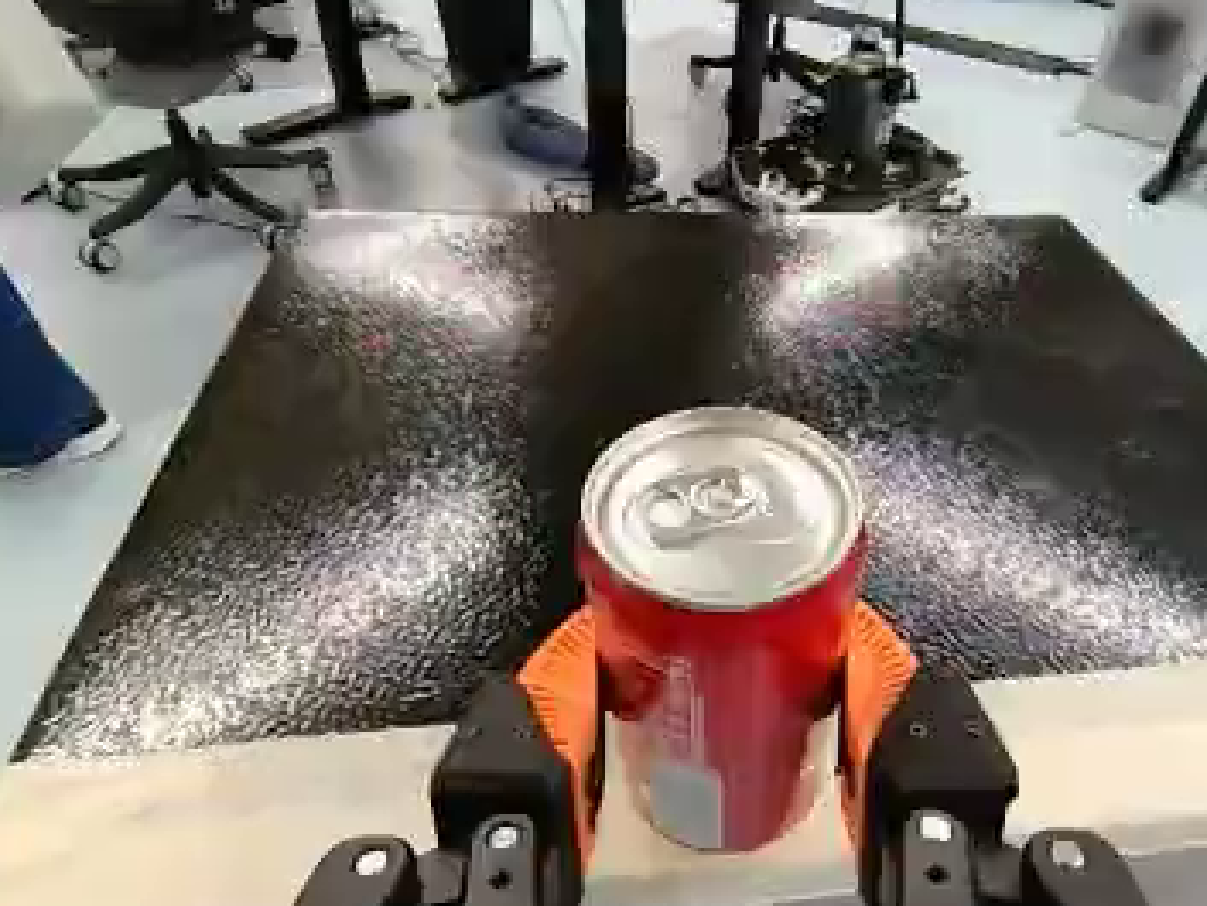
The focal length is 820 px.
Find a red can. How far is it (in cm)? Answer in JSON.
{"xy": [726, 514], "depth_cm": 15.6}
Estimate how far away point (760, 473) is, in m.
0.16
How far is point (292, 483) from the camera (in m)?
0.29
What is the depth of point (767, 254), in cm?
45.8
